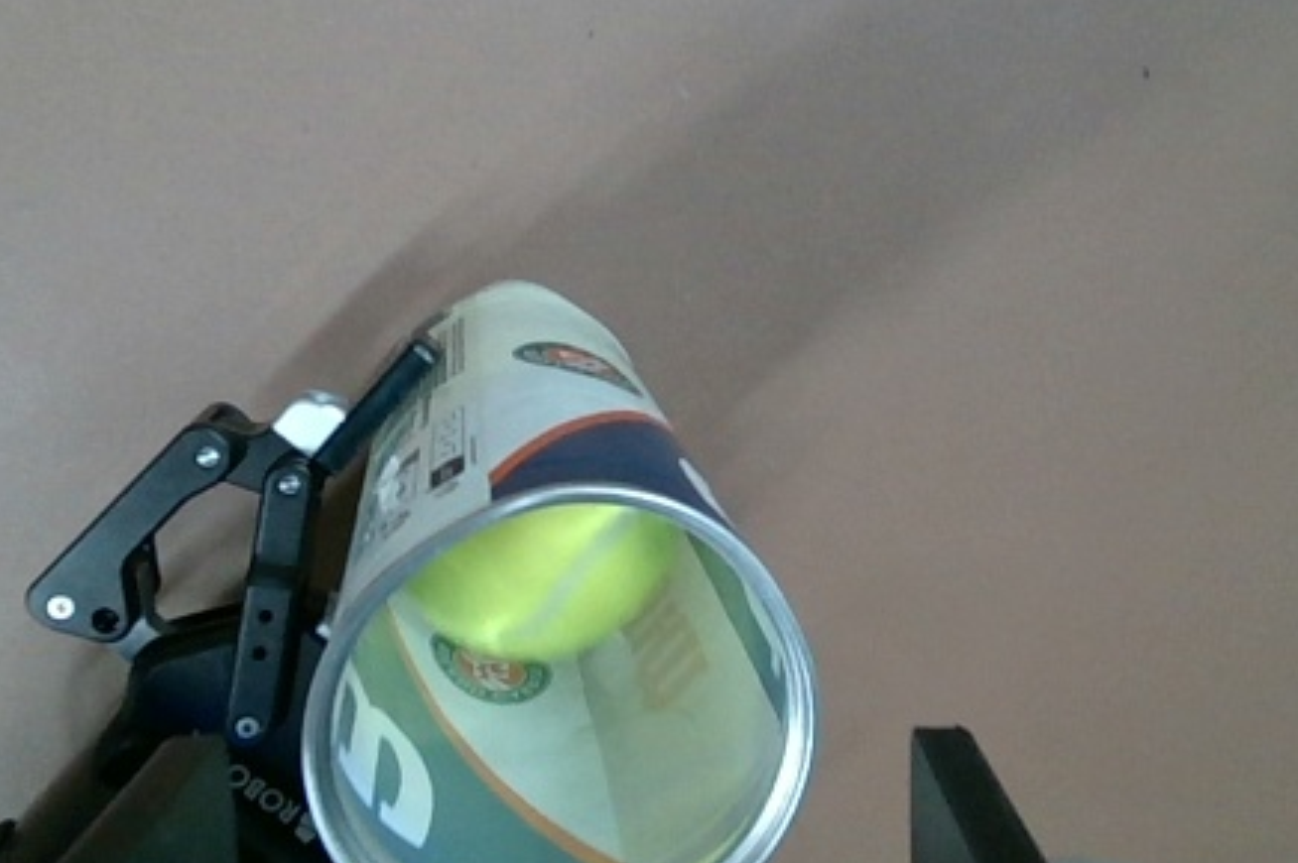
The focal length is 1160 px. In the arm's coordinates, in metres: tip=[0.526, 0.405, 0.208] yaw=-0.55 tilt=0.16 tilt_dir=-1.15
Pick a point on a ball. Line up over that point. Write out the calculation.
Ball: pixel (543, 581)
Going straight down, the gripper lands at: (546, 563)
Error right in the image ≈ -0.001 m
Error up in the image ≈ -0.004 m
Image right, in the arm's axes = (cos(yaw), sin(yaw)) = (cos(-0.55), sin(-0.55)) = (0.853, -0.523)
Image up, in the arm's axes = (-sin(yaw), cos(yaw)) = (0.523, 0.853)
Move = error right × image right + error up × image up = -0.001 × (0.853, -0.523) + (-0.004) × (0.523, 0.853) = (-0.003, -0.003) m
Goal = tip + move = (0.526, 0.405) + (-0.003, -0.003) = (0.523, 0.402) m
Distance to move = √((-0.003)² + (-0.003)²) = 0.004 m
Lined up before moving (within 0.02 m)? 0.004 < 0.02, so yes
